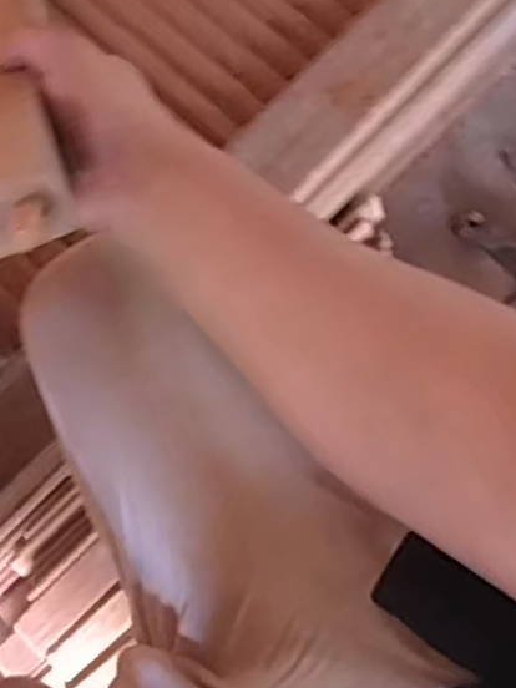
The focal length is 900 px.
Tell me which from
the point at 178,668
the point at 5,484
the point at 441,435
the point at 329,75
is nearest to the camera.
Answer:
the point at 441,435

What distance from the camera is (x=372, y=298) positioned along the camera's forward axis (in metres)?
0.369

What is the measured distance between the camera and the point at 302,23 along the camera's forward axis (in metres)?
0.667

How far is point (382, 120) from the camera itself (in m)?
0.667

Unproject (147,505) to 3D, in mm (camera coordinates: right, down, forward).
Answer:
(-55, 79, 445)

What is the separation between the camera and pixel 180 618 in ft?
1.458

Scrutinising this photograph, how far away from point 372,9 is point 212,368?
1.224ft

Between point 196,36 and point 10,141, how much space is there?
11.38 inches

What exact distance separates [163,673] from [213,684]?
24 millimetres

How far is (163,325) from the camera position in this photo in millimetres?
428

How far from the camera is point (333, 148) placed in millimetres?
647

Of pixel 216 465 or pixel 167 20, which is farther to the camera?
pixel 167 20

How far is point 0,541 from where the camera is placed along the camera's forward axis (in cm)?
66.7

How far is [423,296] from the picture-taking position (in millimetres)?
364

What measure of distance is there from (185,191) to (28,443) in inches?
10.20

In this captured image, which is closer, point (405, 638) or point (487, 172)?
point (405, 638)

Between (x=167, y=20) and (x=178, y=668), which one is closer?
(x=178, y=668)

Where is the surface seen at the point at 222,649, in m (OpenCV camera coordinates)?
(-0.017, 0.143, 0.432)

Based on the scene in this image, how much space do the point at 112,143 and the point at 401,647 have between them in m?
0.257

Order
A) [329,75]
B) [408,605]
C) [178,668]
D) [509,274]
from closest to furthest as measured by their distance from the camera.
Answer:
[408,605] → [178,668] → [329,75] → [509,274]

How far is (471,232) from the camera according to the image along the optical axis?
0.814m

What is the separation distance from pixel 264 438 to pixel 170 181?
4.90 inches

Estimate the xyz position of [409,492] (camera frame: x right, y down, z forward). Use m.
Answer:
(0.061, 0.060, 0.374)
